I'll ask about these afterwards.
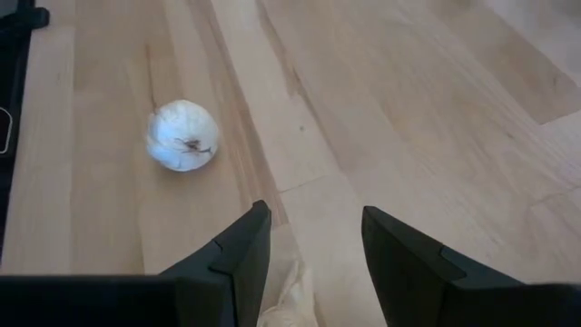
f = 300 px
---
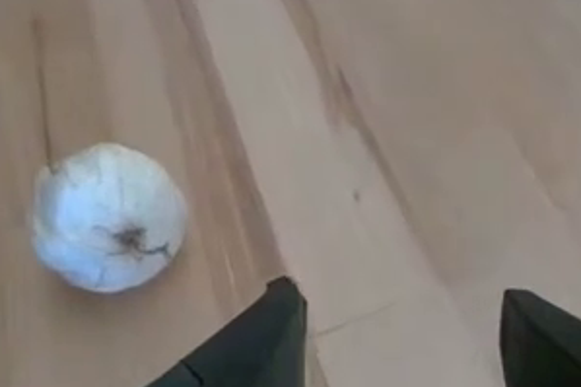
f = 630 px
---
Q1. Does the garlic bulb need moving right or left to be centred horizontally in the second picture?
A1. right

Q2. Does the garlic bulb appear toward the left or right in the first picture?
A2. left

